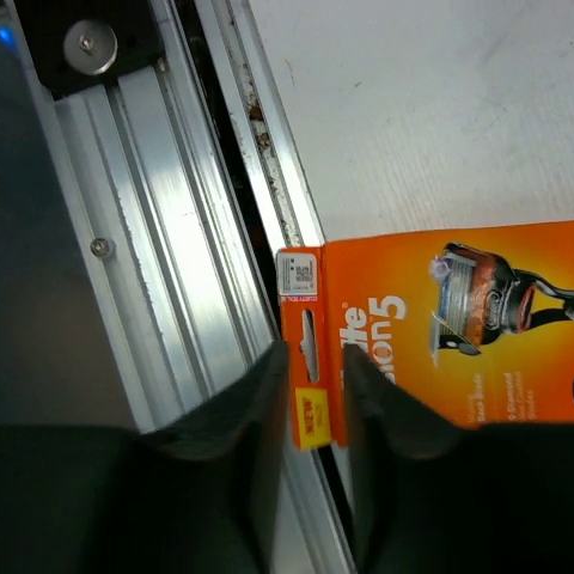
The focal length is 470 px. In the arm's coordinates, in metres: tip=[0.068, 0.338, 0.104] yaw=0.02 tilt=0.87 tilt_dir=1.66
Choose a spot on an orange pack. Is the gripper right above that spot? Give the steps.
Orange pack: pixel (567, 319)
Where the gripper would land: (324, 323)
Gap right in the picture ≈ 0.115 m
Gap up in the picture ≈ 0.004 m
Picture right, in the arm's axes = (cos(yaw), sin(yaw)) = (cos(0.02), sin(0.02)) = (1.000, 0.020)
Picture up, in the arm's axes = (-sin(yaw), cos(yaw)) = (-0.020, 1.000)
Move = gap right · picture right + gap up · picture up = 0.115 · (1.000, 0.020) + 0.004 · (-0.020, 1.000) = (0.115, 0.006) m
New position = tip + move = (0.068, 0.338) + (0.115, 0.006) = (0.183, 0.344) m
Distance to move = √(0.115² + 0.006²) = 0.115 m
Lined up (within 0.02 m)? 0.115 ≥ 0.02, so no
